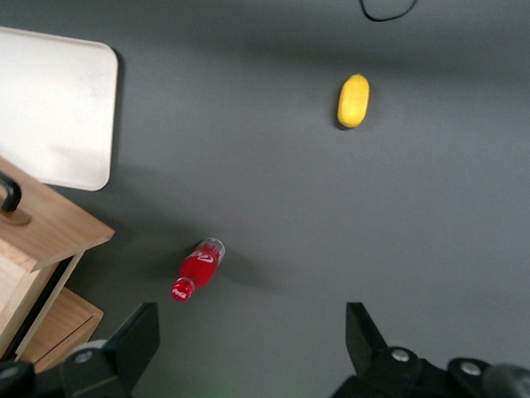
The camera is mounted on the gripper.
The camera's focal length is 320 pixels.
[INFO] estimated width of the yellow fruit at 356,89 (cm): 4.8
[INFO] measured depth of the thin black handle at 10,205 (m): 0.347
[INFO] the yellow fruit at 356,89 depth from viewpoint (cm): 52.8
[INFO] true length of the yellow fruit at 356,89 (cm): 9.0
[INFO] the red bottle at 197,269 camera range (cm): 49.9
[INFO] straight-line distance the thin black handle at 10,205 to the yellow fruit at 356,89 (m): 0.503
